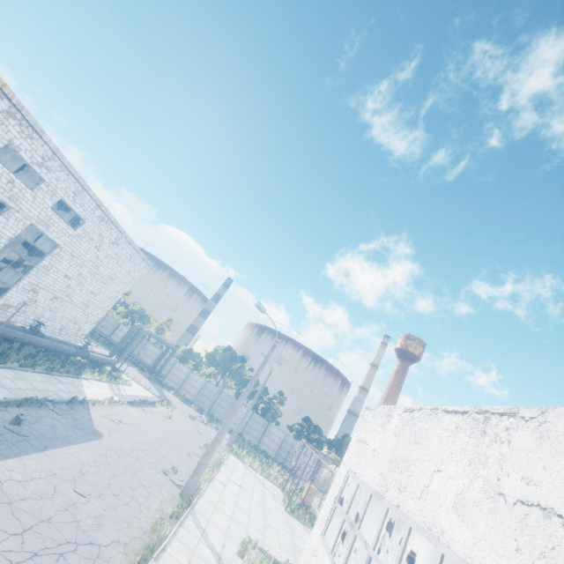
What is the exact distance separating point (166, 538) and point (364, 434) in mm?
8199

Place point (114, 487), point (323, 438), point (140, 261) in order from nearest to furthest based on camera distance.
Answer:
point (114, 487) → point (140, 261) → point (323, 438)

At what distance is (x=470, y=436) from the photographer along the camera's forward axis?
20.5ft

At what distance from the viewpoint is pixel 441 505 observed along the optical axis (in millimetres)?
5965

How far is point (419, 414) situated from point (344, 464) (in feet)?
18.0

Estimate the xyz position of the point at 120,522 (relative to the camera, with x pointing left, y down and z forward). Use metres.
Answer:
(5.40, 8.02, 9.41)

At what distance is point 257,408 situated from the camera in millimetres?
50750

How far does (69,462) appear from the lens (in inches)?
423

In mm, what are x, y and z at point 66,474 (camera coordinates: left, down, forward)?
(7629, 6817, 9984)

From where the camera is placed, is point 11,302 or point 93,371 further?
point 93,371

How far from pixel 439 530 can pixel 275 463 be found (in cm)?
3627

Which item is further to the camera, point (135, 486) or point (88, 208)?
point (88, 208)

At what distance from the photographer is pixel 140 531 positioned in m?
9.58

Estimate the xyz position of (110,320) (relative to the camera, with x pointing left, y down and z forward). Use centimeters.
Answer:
(2847, 637, 4684)

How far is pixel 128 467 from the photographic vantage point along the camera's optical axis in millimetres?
13094

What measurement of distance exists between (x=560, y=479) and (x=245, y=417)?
30.2m

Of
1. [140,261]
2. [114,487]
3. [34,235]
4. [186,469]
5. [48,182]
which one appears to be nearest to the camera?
[114,487]

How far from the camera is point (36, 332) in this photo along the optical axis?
19266 millimetres

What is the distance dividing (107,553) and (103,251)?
23.2m

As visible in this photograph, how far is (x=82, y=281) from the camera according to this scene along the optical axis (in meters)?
25.0

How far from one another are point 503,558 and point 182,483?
15.3m

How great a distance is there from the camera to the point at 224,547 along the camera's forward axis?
464 inches

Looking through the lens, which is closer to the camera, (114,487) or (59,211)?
(114,487)
